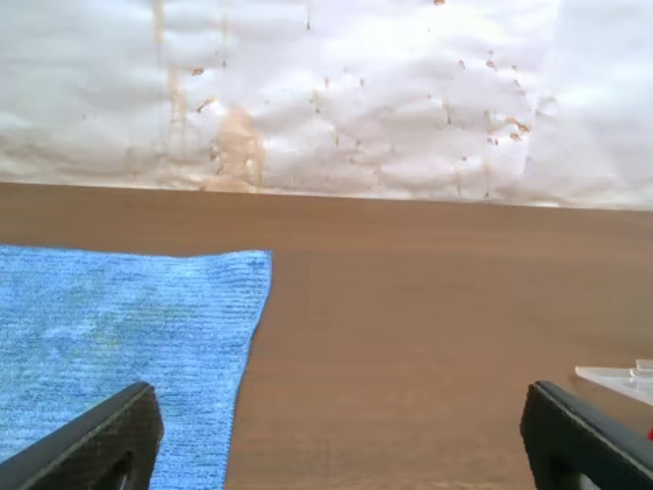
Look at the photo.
Input: Does the cloth located at (83,339) appear closer to the camera than the spot at pixel (108,451) in this picture? Yes or no?
Output: no
Input: the depth at the spot at pixel (212,215) (meters)? Leave out the unit.
Output: 0.553
Input: What distance separates the spot at pixel (509,119) from the camera (meters)? Leave out the unit.
Output: 0.571
